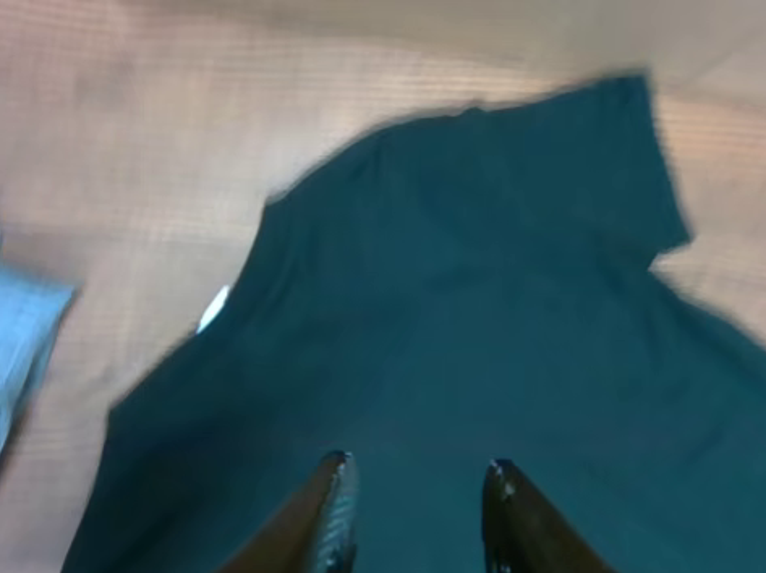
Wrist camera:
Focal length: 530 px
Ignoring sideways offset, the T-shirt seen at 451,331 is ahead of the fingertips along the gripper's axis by 26.6 cm.
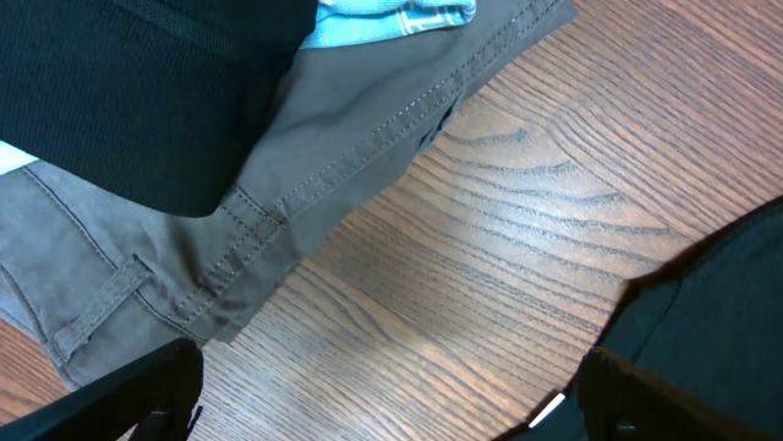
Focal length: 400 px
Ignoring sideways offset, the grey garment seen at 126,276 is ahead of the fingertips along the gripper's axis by 5.4 cm.
